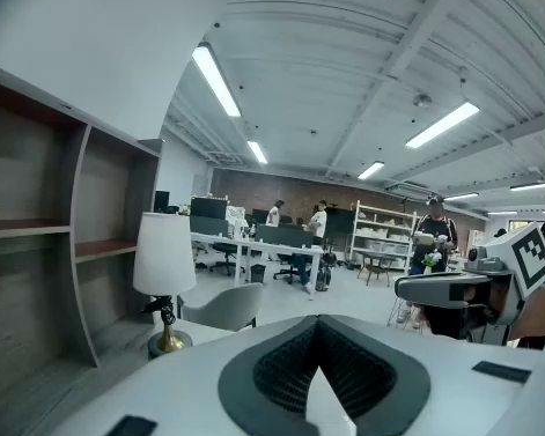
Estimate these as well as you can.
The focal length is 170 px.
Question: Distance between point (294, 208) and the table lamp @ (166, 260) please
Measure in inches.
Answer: The distance is about 186 in.

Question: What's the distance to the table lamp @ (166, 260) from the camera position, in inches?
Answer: It's about 15 in away.

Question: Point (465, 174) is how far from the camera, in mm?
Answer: The depth is 2426 mm.

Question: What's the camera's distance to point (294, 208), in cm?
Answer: Point (294, 208) sits about 501 cm away.

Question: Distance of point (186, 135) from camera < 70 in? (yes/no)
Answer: no

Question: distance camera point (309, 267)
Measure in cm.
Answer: Depth: 301 cm.

